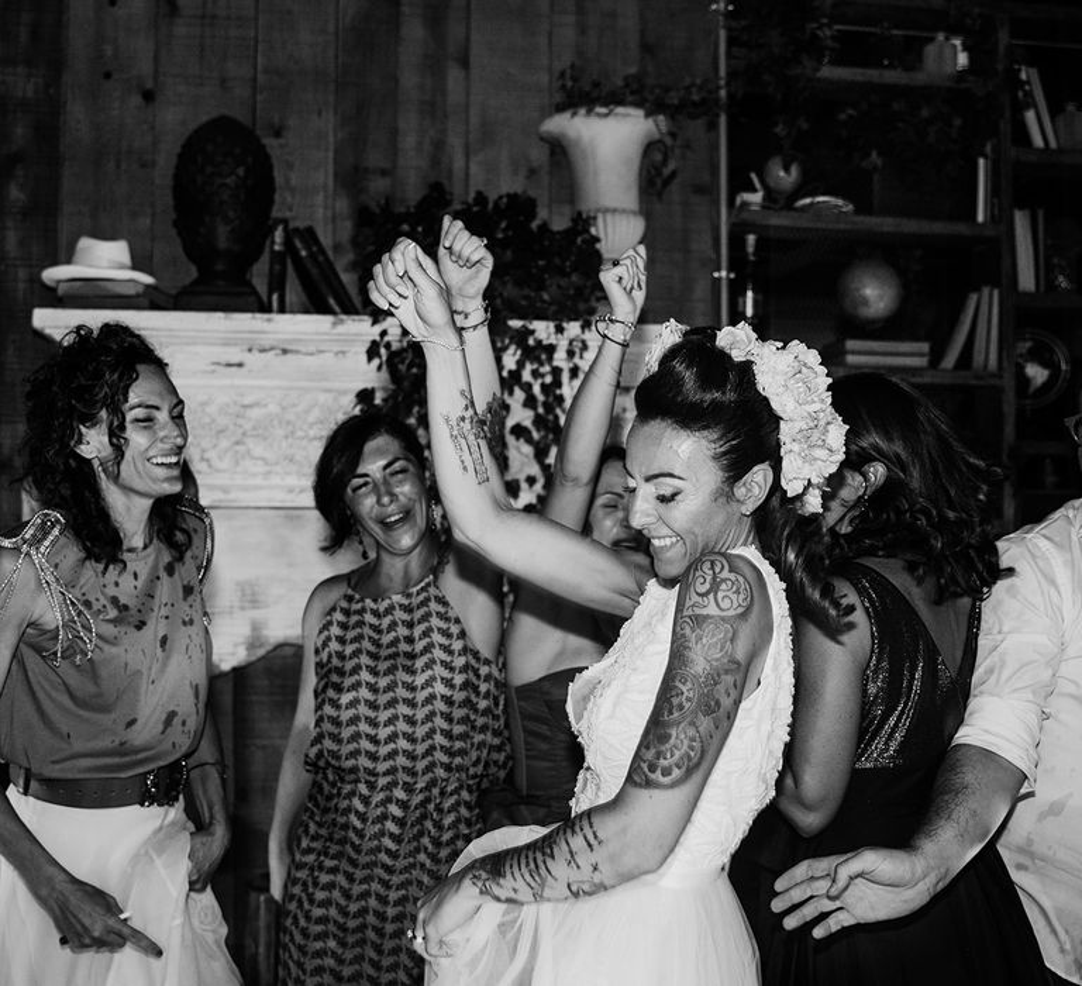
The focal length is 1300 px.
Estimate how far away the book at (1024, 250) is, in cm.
399.8
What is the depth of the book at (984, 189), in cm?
395.5
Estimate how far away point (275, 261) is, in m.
3.389
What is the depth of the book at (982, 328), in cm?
392.4
